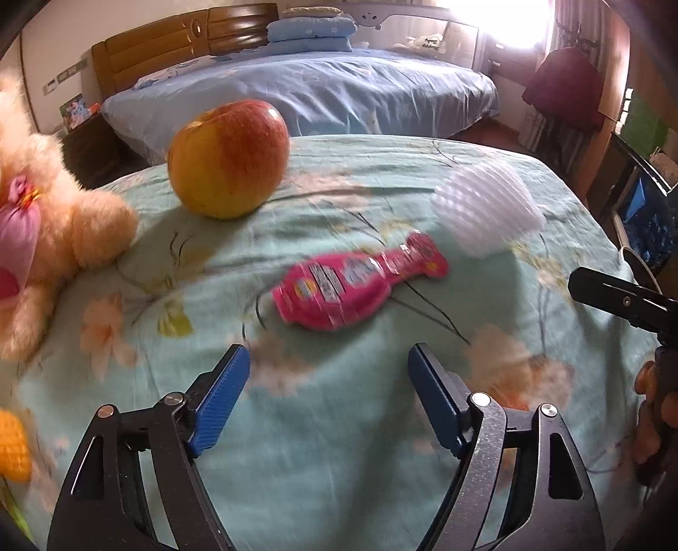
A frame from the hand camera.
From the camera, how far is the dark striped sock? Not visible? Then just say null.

null

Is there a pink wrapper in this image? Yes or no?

Yes.

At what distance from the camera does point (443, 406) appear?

76 mm.

